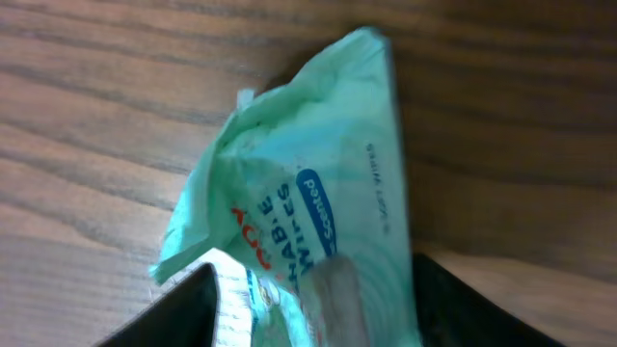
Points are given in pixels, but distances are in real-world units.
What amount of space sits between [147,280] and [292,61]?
0.09 meters

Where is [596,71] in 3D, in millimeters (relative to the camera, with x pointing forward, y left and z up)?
(84, -78, 27)

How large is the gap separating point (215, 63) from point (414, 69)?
5.8 centimetres

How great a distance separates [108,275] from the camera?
0.12 m

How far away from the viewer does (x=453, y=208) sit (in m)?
0.10

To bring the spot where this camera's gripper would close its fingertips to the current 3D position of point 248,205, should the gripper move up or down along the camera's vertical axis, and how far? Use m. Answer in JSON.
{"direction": "up", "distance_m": 0.027}

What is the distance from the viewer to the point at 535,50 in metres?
0.08

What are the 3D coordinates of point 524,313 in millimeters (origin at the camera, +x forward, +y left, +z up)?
(103, -73, -47)

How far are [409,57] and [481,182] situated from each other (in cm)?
4.3

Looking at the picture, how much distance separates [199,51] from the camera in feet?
0.30

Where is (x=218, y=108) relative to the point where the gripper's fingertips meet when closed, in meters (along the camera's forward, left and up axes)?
(0.002, 0.027, 0.055)

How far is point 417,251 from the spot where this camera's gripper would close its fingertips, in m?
0.04

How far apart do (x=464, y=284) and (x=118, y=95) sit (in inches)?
4.44

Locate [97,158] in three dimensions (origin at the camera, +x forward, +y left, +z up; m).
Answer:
(0.105, 0.070, 0.005)

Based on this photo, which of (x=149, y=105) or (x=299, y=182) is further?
(x=149, y=105)

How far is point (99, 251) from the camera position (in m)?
0.11

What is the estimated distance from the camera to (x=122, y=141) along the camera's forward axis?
0.336 feet

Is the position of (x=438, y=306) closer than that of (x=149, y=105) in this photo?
Yes

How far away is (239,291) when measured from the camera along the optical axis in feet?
0.37

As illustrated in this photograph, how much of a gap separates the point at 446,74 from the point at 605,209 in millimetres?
63

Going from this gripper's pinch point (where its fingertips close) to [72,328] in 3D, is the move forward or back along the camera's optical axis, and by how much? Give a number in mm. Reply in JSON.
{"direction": "forward", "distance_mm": 29}

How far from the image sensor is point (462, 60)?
0.09m

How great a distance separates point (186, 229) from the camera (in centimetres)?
6.9

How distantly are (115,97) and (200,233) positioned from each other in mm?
60
